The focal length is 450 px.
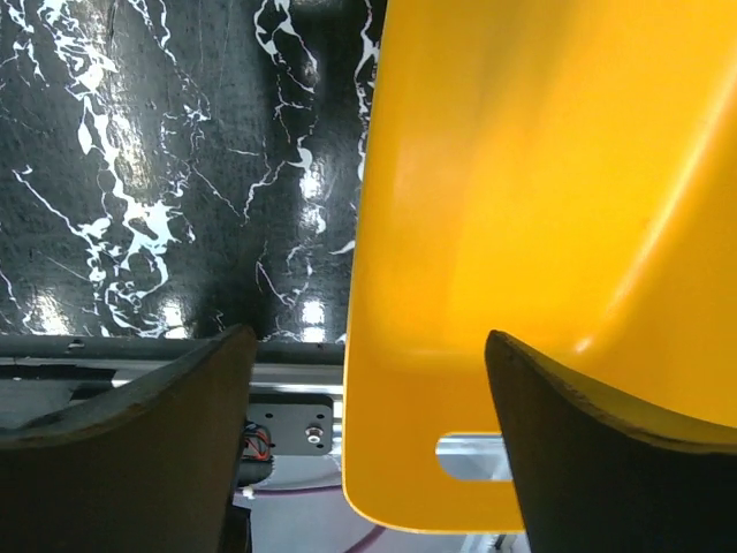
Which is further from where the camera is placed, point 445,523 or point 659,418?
point 445,523

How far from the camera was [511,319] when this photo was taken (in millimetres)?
317

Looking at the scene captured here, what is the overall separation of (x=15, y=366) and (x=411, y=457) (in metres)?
0.299

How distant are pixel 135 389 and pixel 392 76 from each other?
0.184 meters

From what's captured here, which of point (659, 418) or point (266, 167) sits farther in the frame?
point (266, 167)

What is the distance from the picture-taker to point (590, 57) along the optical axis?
0.218 m

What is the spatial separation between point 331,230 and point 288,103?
7.6 centimetres

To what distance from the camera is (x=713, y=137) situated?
0.793 ft

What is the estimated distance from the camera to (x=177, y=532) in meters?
0.090

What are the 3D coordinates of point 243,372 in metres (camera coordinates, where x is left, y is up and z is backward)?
(0.039, -0.027, -0.134)

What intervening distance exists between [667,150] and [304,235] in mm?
211

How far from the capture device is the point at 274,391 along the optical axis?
34.9 centimetres

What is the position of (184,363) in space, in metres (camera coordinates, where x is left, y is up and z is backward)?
(0.045, -0.020, -0.108)

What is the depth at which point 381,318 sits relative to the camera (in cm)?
30.4

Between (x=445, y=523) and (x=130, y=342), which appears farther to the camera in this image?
(x=130, y=342)

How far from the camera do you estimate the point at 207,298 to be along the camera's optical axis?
11.65 inches

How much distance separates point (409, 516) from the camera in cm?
24.7

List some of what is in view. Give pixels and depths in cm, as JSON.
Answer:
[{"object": "tray", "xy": [541, 232], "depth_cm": 27.6}]
